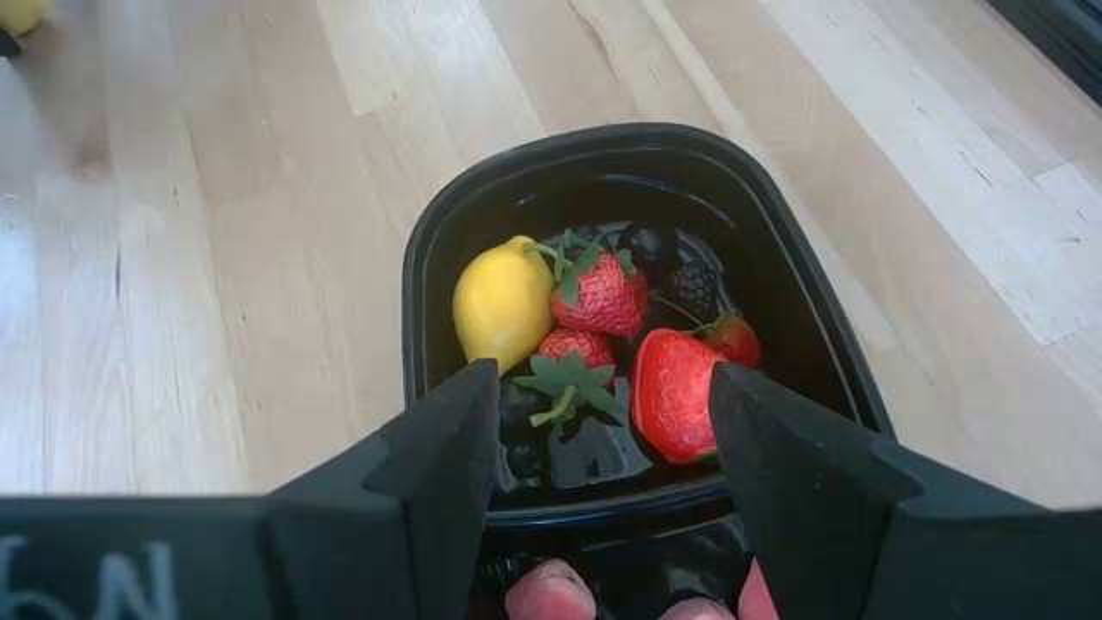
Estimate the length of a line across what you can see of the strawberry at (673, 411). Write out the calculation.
Actual span ≈ 4.7 cm
Opposite edges: (669, 460), (681, 335)
Apparent span = √((681 - 669)² + (460 - 335)²) = 126 px
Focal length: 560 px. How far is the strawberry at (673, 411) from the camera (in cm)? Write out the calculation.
Distance from the camera = focal length × actual span / apparent span = 560 × 4.7 / 126 = 20.9 cm
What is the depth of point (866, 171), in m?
0.267
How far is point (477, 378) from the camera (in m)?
0.099
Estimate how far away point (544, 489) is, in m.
0.227
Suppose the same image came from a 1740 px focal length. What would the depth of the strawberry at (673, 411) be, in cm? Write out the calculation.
Distance from the camera = focal length × actual span / apparent span = 1740 × 4.7 / 126 = 64.9 cm
